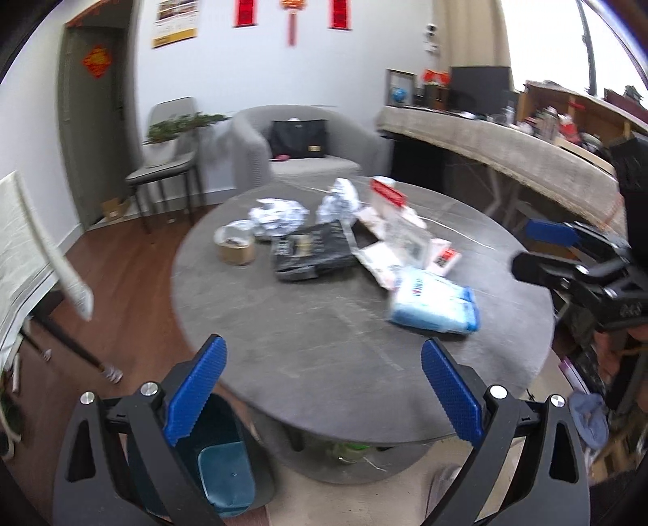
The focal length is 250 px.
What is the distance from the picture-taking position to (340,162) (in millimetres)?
1220

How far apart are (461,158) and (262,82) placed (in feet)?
4.72

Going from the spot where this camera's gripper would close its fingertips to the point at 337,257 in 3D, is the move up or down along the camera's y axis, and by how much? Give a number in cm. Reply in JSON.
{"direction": "up", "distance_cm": 4.3}

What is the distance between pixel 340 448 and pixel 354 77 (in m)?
1.92

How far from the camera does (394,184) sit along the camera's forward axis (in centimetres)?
47.1

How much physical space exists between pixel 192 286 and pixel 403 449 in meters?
0.50

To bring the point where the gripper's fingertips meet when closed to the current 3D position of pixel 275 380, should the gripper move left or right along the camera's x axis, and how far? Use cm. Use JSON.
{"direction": "left", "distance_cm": 3.0}

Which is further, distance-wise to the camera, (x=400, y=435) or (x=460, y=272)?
(x=460, y=272)

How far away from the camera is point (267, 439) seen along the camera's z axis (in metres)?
0.42

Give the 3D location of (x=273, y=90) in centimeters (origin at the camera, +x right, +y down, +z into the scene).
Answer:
(-31.7, -116.5, 130.7)

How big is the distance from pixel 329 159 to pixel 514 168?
941 millimetres

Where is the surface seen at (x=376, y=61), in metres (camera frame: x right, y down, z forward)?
(0.385, -1.462, 1.275)

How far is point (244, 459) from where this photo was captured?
1.510ft

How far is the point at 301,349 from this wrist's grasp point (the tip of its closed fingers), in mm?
47

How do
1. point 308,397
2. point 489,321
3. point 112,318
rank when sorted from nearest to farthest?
point 308,397, point 489,321, point 112,318

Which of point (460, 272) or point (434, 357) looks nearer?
point (434, 357)

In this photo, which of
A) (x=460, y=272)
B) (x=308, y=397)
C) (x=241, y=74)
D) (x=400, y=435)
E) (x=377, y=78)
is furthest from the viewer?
(x=377, y=78)

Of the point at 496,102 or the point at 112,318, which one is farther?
the point at 496,102

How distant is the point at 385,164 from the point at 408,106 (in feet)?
1.43

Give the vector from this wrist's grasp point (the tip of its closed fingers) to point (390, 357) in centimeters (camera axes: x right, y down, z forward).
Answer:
(4.8, 2.8, 3.3)

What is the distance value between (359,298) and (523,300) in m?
0.18

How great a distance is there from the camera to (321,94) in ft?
4.56

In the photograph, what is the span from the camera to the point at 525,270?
0.355ft

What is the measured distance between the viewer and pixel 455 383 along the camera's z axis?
76mm

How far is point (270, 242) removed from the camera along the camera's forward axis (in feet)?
0.92

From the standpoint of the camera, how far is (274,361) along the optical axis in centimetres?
15.9

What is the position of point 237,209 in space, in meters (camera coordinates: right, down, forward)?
(-0.127, -0.089, 0.354)
